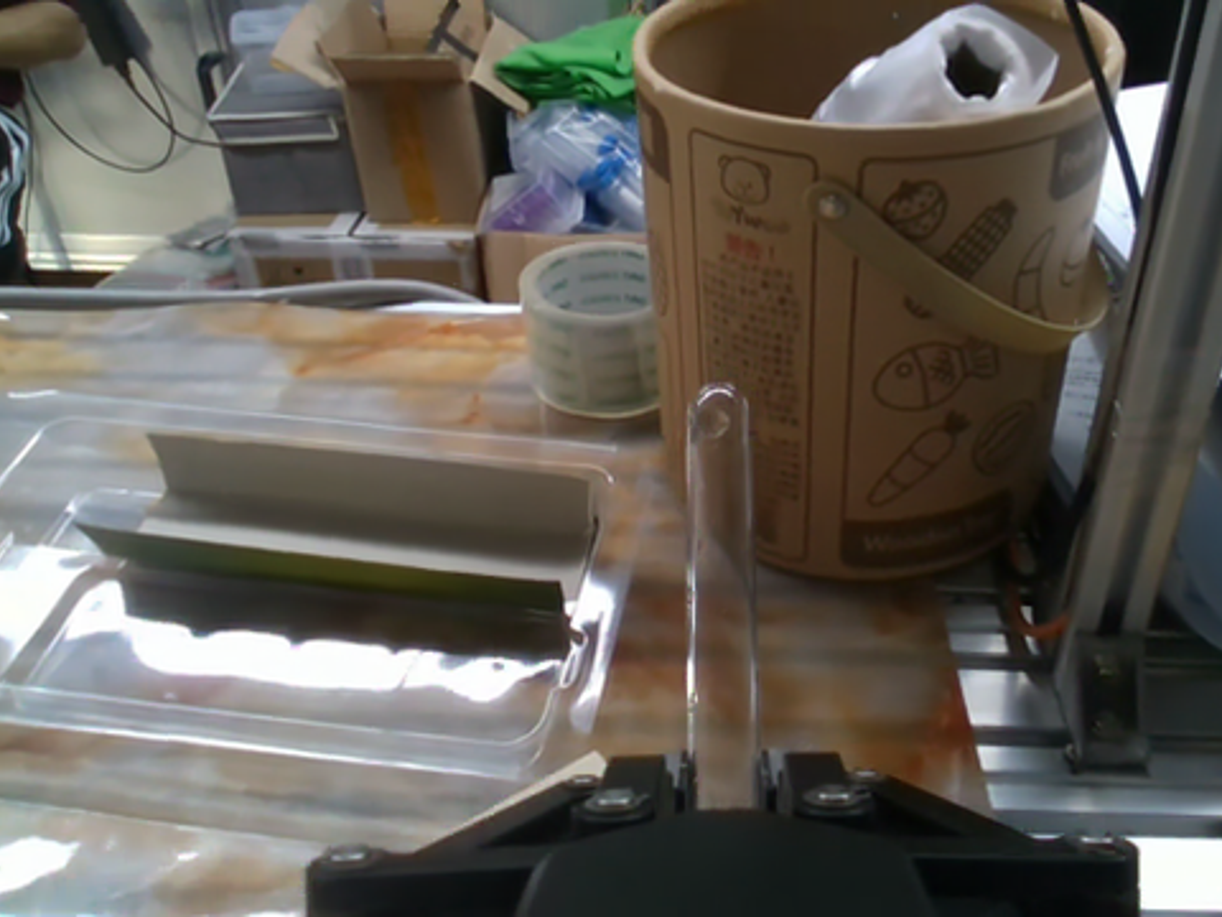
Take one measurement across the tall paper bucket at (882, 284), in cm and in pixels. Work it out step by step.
True size ≈ 19.3 cm
Opposite edges: (655, 289), (1103, 289)
Size in the image = 1103 - 655 = 448 px
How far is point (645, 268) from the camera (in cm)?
66.4
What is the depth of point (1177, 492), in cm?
41.4
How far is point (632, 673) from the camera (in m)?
0.484
